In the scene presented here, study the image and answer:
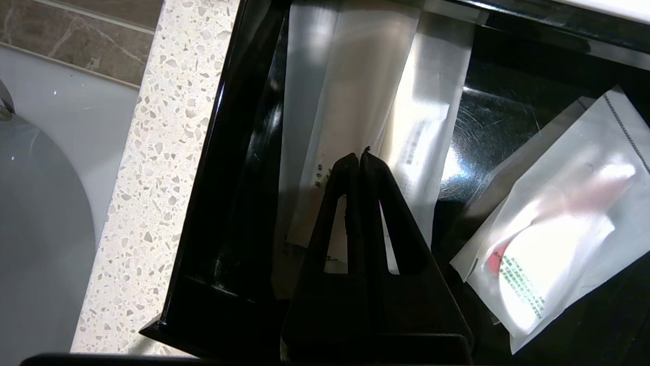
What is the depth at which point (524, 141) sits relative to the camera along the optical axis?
0.152 m

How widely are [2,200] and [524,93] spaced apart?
1.175m

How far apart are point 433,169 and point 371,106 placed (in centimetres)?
3.8

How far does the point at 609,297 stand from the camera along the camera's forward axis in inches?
6.00

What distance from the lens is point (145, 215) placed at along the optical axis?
0.626ft

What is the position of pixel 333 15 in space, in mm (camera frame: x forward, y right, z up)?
(137, 3, 65)

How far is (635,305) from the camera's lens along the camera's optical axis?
0.151 metres

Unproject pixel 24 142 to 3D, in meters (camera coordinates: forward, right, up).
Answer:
(0.867, -0.738, 0.099)

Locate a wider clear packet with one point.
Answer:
(556, 227)

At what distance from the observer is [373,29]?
129mm

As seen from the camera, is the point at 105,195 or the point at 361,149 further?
the point at 105,195

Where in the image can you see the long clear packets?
(356, 92)

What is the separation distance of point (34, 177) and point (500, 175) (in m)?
1.076

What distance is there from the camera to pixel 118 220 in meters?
0.193

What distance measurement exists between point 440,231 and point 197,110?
0.136m

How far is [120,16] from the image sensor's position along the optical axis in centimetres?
48.9

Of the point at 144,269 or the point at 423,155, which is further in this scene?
the point at 144,269

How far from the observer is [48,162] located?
2.815 feet

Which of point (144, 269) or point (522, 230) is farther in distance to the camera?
point (144, 269)
